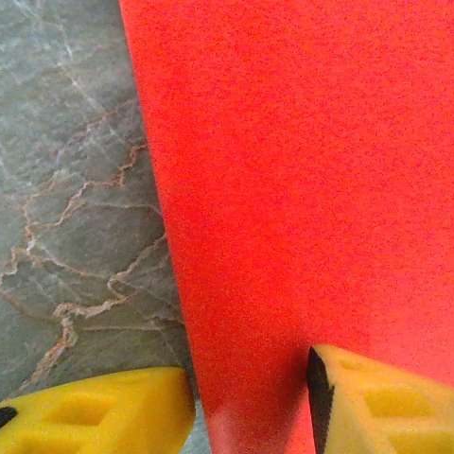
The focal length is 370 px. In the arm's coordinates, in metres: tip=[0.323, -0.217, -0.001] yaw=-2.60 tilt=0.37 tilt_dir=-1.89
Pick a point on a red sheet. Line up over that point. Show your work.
Red sheet: at (329, 137)
Where the gripper would land: (238, 365)
Gap right in the picture: about 0.020 m
Gap up in the picture: about 0.055 m
Picture right, in the arm's axes = (cos(yaw), sin(yaw)) = (cos(-2.60), sin(-2.60)) = (-0.857, -0.516)
Picture up, in the arm's axes = (-sin(yaw), cos(yaw)) = (0.516, -0.857)
Move = gap right * picture right + gap up * picture up = 0.020 * (-0.857, -0.516) + 0.055 * (0.516, -0.857) = (0.011, -0.057) m
New position = tip + move = (0.323, -0.217) + (0.011, -0.057) = (0.334, -0.274) m
Distance to move = sqrt(0.011^2 + (-0.057)^2) = 0.058 m
Lined up to begin with (within 0.02 m)? 0.058 >= 0.02, so no
